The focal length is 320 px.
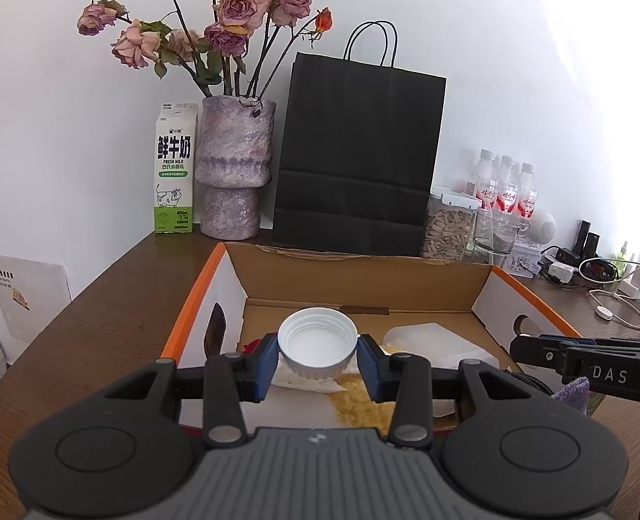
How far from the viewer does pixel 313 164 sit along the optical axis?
1.598 ft

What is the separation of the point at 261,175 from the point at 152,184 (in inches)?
10.48

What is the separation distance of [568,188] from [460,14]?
0.506m

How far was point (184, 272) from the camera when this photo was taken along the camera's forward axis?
39.8 cm

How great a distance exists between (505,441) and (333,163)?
47.9 centimetres

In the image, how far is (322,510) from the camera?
0.038 meters

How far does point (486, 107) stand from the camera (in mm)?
552

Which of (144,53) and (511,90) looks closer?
(144,53)

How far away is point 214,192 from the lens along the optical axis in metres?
0.500

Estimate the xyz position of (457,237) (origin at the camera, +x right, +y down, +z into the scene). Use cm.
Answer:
(25.3, -4.2, 54.8)

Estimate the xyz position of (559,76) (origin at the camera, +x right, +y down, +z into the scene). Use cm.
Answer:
(59.2, -45.7, 51.4)

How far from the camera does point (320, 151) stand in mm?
482

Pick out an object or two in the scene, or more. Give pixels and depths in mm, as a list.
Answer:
- black paper bag (356, 158): 487 mm
- milk carton (175, 170): 489 mm
- wide white screw cap (317, 343): 152 mm
- orange-rimmed cardboard box (194, 315): 198 mm

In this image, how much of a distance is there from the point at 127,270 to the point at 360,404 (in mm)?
365

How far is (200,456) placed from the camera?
0.051 metres

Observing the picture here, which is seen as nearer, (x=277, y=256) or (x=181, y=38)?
(x=277, y=256)

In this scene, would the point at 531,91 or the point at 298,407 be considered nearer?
the point at 298,407

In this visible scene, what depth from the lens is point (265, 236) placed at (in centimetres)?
56.5
